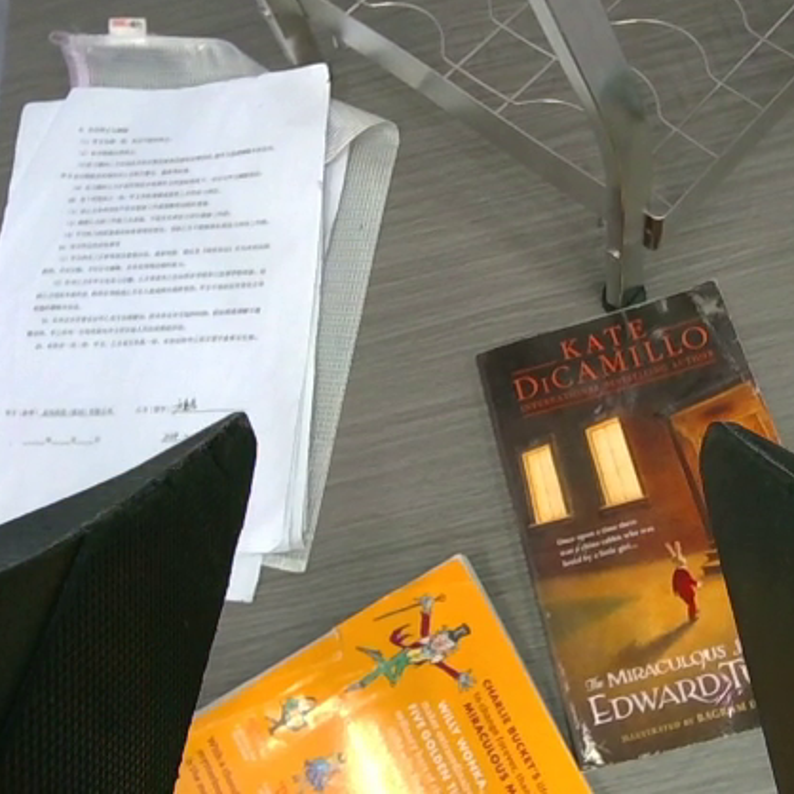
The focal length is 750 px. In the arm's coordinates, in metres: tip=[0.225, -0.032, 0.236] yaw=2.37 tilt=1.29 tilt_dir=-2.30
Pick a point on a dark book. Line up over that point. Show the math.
Dark book: pixel (606, 403)
Spot straight below the gripper: (555, 562)
Gap right in the picture ≈ 0.027 m
Gap up in the picture ≈ 0.074 m
Picture right, in the arm's axes = (cos(yaw), sin(yaw)) = (cos(2.37), sin(2.37)) = (-0.717, 0.697)
Picture up, in the arm's axes = (-sin(yaw), cos(yaw)) = (-0.697, -0.717)
Move = gap right × picture right + gap up × picture up = 0.027 × (-0.717, 0.697) + 0.074 × (-0.697, -0.717) = (-0.071, -0.034) m
Goal = tip + move = (0.225, -0.032) + (-0.071, -0.034) = (0.154, -0.066) m
Distance to move = √((-0.071)² + (-0.034)²) = 0.079 m
Lined up before the move (within 0.02 m)? 0.079 ≥ 0.02, so no
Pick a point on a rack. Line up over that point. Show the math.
Rack: pixel (644, 29)
Spot straight below the gripper: (555, 562)
Gap right in the picture ≈ 0.063 m
Gap up in the picture ≈ 0.290 m
Picture right, in the arm's axes = (cos(yaw), sin(yaw)) = (cos(2.37), sin(2.37)) = (-0.717, 0.697)
Picture up, in the arm's axes = (-sin(yaw), cos(yaw)) = (-0.697, -0.717)
Move = gap right × picture right + gap up × picture up = 0.063 × (-0.717, 0.697) + 0.290 × (-0.697, -0.717) = (-0.247, -0.164) m
Goal = tip + move = (0.225, -0.032) + (-0.247, -0.164) = (-0.022, -0.196) m
Distance to move = √((-0.247)² + (-0.164)²) = 0.296 m
Lined up before the move (within 0.02 m)? 0.296 ≥ 0.02, so no
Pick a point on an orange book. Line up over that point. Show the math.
Orange book: pixel (416, 699)
Spot straight below the gripper: (555, 562)
Gap right in the picture ≈ -0.062 m
Gap up in the picture ≈ -0.058 m
Picture right, in the arm's axes = (cos(yaw), sin(yaw)) = (cos(2.37), sin(2.37)) = (-0.717, 0.697)
Picture up, in the arm's axes = (-sin(yaw), cos(yaw)) = (-0.697, -0.717)
Move = gap right × picture right + gap up × picture up = -0.062 × (-0.717, 0.697) + (-0.058) × (-0.697, -0.717) = (0.085, -0.002) m
Goal = tip + move = (0.225, -0.032) + (0.085, -0.002) = (0.310, -0.034) m
Distance to move = √(0.085² + (-0.002)²) = 0.085 m
Lined up before the move (within 0.02 m)? 0.085 ≥ 0.02, so no
